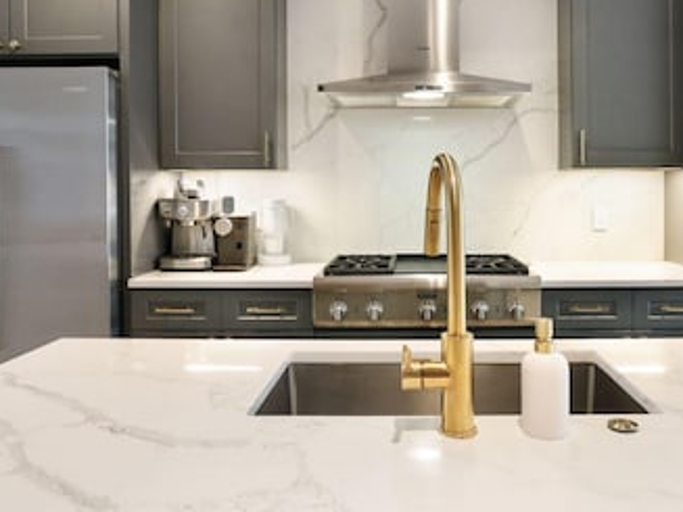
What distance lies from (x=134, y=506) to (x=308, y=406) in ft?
2.22

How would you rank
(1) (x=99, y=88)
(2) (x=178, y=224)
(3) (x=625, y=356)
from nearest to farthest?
(3) (x=625, y=356)
(1) (x=99, y=88)
(2) (x=178, y=224)

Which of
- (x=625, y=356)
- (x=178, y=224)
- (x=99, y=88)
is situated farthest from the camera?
(x=178, y=224)

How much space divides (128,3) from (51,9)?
328mm

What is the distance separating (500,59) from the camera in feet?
10.2

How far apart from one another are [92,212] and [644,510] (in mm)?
2327

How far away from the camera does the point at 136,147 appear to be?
2792 millimetres

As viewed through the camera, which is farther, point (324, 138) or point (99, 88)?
point (324, 138)

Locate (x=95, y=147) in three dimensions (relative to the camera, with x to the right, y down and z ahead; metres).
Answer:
(-0.94, -0.43, 2.58)

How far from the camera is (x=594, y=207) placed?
124 inches

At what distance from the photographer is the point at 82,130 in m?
2.57

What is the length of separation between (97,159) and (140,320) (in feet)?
2.17

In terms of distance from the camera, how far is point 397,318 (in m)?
2.66

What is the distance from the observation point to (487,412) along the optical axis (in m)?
1.41

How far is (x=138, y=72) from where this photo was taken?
9.11ft

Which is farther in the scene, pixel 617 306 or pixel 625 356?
pixel 617 306

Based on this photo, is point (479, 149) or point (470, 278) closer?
point (470, 278)

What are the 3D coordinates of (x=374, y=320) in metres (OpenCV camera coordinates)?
(0.15, 0.25, 2.66)

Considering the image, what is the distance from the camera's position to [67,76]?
8.37 feet

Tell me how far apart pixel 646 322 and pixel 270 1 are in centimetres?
216

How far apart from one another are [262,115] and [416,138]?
0.78 meters

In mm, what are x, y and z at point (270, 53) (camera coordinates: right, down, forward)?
(-316, -929, 2911)

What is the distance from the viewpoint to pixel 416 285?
263cm
